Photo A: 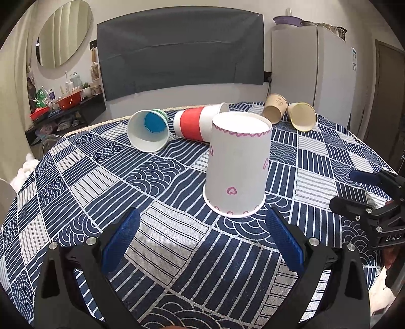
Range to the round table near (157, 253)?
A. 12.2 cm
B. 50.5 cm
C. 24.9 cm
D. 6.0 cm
A. 12.2 cm
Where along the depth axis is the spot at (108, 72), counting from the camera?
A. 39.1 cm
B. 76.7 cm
B. 76.7 cm
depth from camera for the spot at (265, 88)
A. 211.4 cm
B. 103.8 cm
B. 103.8 cm
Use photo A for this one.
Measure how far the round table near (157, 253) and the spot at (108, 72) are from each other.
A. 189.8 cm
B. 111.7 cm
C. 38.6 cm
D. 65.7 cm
B. 111.7 cm
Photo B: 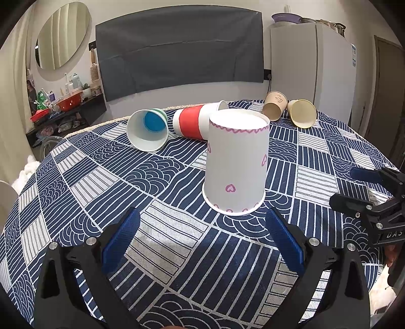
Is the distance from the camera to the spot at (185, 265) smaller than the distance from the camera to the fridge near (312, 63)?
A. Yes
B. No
A. Yes
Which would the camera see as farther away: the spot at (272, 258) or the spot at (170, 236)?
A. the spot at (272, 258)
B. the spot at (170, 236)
B. the spot at (170, 236)
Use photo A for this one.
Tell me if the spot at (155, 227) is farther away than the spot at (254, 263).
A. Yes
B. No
A. Yes
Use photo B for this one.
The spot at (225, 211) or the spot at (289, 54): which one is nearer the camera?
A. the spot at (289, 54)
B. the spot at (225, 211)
B. the spot at (225, 211)
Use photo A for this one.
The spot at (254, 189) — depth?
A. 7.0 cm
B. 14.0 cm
B. 14.0 cm
